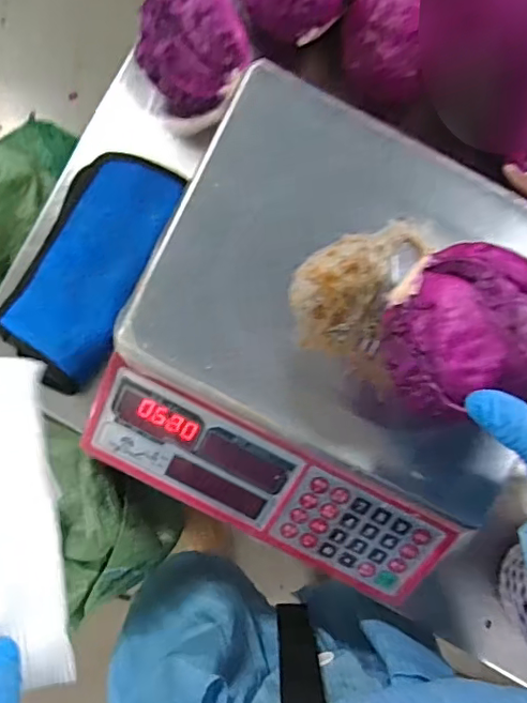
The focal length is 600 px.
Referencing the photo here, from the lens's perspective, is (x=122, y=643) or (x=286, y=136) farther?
(x=122, y=643)

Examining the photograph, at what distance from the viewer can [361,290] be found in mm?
442

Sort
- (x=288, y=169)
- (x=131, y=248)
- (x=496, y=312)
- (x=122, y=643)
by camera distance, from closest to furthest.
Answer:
(x=496, y=312), (x=288, y=169), (x=131, y=248), (x=122, y=643)

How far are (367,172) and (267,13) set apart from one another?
0.16 m

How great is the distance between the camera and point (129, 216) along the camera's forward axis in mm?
525

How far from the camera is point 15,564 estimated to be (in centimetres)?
36.0

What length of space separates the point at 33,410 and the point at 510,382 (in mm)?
295

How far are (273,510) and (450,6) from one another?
0.40 m

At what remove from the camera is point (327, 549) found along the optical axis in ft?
1.57

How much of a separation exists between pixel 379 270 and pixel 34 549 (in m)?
0.30

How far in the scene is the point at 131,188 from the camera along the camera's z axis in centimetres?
52.9

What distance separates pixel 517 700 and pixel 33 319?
43.8 cm

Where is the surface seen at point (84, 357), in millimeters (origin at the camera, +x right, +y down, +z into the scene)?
(-151, 10, 498)

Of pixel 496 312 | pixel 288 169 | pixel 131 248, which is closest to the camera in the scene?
pixel 496 312

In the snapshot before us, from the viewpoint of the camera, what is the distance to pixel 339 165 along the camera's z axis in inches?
17.87

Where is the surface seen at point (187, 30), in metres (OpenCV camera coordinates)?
(-0.058, -0.226, 0.484)

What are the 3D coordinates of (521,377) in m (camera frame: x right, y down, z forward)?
(0.142, 0.019, 0.347)

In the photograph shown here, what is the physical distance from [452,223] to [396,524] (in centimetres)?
22.6

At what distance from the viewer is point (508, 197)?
46.3 cm

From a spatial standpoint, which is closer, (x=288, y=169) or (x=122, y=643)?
(x=288, y=169)

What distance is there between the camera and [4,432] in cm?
37.8

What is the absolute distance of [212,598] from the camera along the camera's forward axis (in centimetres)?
63.9
